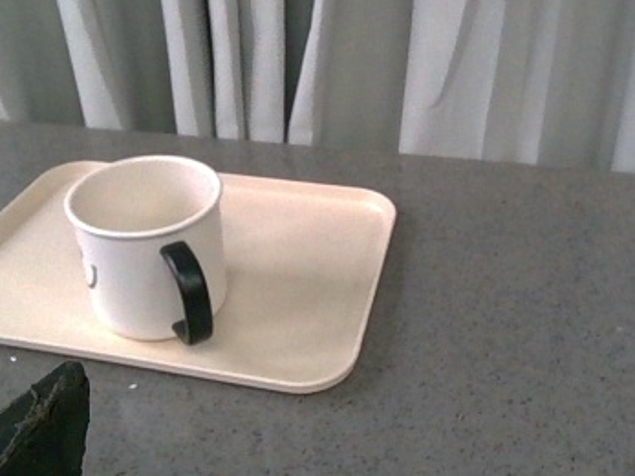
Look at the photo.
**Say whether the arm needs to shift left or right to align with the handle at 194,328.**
Left.

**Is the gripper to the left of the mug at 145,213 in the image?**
No.

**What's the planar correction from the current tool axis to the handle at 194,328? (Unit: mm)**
89 millimetres left and 197 millimetres down.

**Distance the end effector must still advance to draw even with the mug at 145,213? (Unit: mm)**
Approximately 355 millimetres.

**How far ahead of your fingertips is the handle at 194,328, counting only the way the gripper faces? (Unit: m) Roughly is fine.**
Approximately 0.26 metres.

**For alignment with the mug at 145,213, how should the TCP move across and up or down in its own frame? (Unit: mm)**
136 millimetres left and 172 millimetres down.

